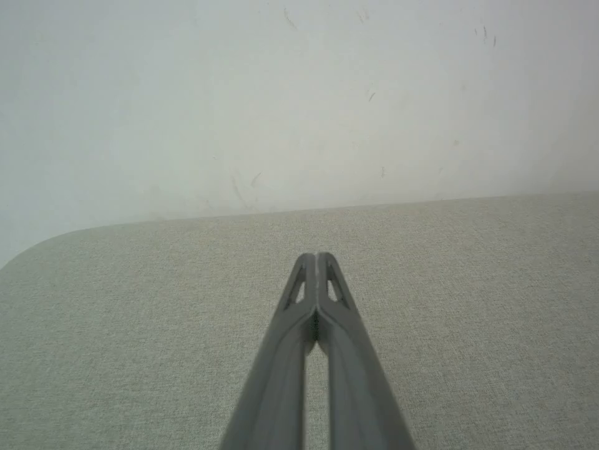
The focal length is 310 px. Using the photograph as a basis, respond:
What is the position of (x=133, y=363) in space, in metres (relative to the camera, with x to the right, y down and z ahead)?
(-0.128, 0.107, 0.250)

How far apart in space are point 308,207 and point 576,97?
0.509 m

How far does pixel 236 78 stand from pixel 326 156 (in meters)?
0.191

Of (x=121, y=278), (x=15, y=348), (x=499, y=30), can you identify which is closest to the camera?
(x=15, y=348)

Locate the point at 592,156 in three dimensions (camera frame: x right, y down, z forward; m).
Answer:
(0.568, -0.133, 0.534)

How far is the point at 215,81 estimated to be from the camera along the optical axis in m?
0.472

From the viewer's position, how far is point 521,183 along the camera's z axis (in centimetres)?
57.1

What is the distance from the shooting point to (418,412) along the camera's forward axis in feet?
0.637

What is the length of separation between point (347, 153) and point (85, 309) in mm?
425

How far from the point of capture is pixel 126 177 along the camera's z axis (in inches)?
22.69

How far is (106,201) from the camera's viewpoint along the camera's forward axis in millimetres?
608

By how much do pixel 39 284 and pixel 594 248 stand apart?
610mm

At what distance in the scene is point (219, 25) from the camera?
0.424m

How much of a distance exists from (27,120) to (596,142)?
0.996 metres

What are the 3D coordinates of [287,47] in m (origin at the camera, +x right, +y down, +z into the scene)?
(-0.018, -0.255, 0.440)

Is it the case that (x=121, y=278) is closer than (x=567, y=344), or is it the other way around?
(x=567, y=344)

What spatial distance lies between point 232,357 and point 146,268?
172 millimetres

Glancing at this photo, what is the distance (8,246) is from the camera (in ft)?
2.176

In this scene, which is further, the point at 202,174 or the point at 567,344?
the point at 202,174

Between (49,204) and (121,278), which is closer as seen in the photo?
(121,278)

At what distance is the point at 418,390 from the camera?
0.673ft

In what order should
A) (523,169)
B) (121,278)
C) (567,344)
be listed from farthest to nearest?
(523,169) > (121,278) > (567,344)

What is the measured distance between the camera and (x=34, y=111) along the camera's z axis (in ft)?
1.644
